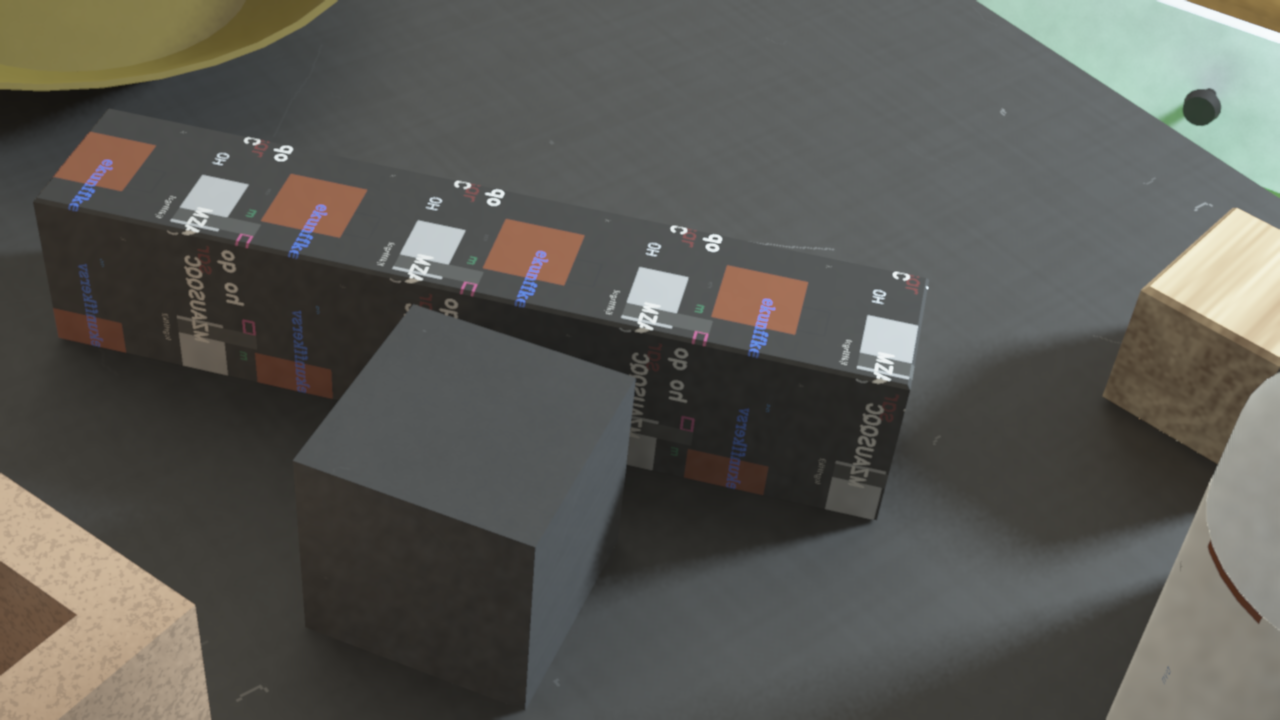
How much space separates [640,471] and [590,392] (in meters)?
0.060

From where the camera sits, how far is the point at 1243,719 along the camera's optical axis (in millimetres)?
288

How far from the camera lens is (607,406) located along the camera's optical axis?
361mm

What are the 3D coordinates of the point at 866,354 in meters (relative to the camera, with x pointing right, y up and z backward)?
(0.050, 0.001, -0.390)

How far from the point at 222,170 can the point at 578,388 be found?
0.376 feet

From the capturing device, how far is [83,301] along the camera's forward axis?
16.73 inches

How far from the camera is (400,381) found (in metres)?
0.361

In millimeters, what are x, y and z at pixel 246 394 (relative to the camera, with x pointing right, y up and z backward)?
(-95, -8, -427)

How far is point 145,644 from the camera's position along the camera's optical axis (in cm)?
27.9

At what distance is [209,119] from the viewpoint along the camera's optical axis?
50.7cm

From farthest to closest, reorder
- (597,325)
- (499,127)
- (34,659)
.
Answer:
1. (499,127)
2. (597,325)
3. (34,659)

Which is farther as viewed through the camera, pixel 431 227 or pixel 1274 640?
pixel 431 227

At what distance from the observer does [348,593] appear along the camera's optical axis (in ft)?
1.194

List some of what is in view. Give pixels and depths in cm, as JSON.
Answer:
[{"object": "cube", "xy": [463, 503], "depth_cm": 33.8}]

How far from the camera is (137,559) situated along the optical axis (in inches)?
15.25

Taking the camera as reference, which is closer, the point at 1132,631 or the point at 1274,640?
the point at 1274,640

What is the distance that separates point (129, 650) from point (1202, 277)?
27.2cm

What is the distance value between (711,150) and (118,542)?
211 millimetres
